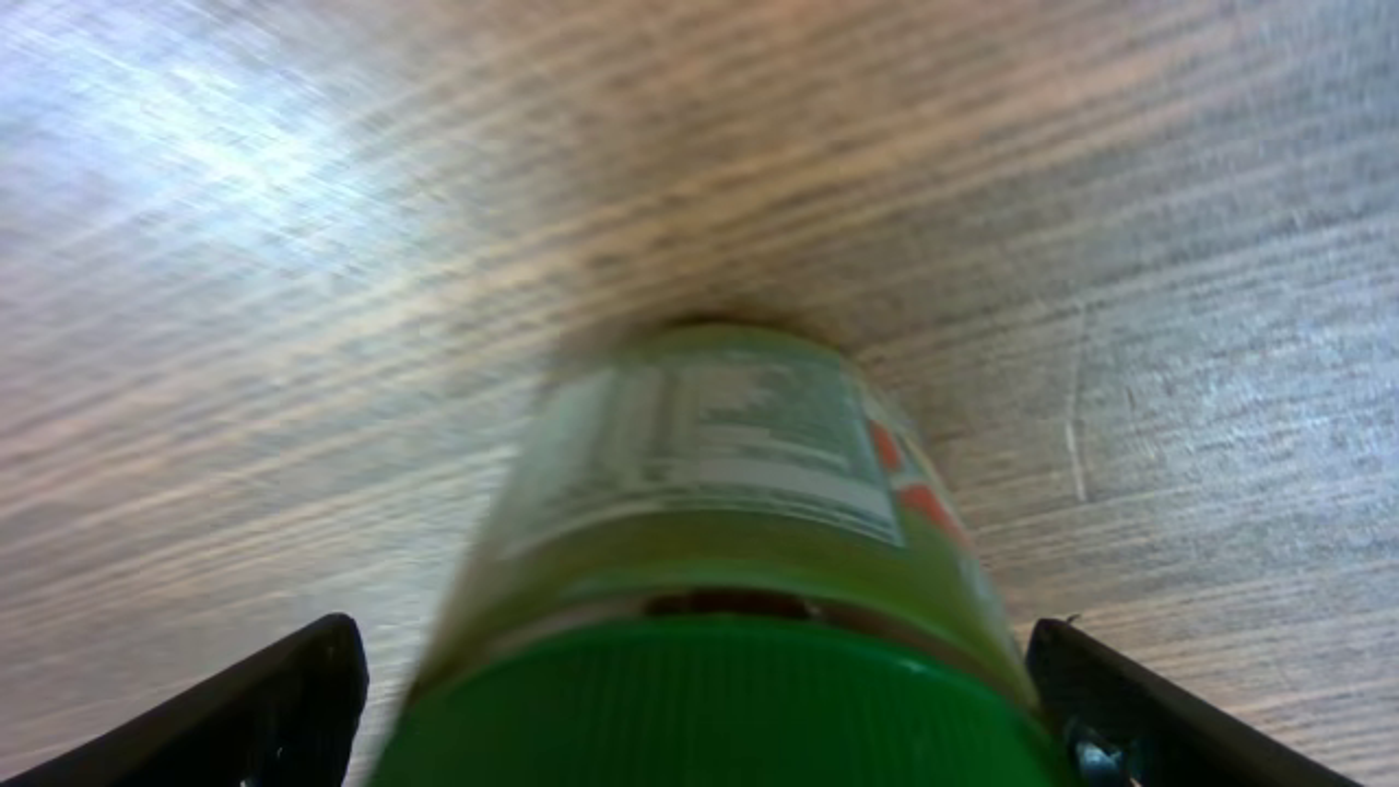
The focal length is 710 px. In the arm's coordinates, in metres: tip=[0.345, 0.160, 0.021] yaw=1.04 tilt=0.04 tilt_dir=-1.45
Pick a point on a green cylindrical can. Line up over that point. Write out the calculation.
Green cylindrical can: pixel (722, 624)
Going straight down, the gripper lands at: (699, 504)
Offset right in the picture ~ 0.004 m
Offset up in the picture ~ 0.029 m (as if seen from straight overhead; perspective puts the point's pixel below the landing spot)
Picture right, in the arm's axes = (cos(yaw), sin(yaw)) = (cos(1.04), sin(1.04)) = (0.506, 0.862)
Picture up, in the arm's axes = (-sin(yaw), cos(yaw)) = (-0.862, 0.506)
Move = offset right * picture right + offset up * picture up = 0.004 * (0.506, 0.862) + 0.029 * (-0.862, 0.506) = (-0.023, 0.018) m
Goal = tip + move = (0.345, 0.160) + (-0.023, 0.018) = (0.322, 0.178) m
Length of the move = sqrt((-0.023)**2 + 0.018**2) = 0.029 m
Lined up before the move (within 0.02 m)? 0.029 >= 0.02, so no
